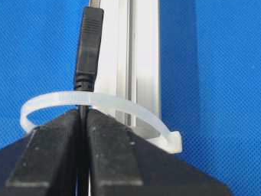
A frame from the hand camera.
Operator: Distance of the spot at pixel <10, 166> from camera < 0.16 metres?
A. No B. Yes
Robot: B
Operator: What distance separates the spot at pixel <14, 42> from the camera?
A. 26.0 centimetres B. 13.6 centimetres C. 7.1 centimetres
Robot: A
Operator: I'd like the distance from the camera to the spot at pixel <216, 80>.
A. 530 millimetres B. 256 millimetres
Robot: B
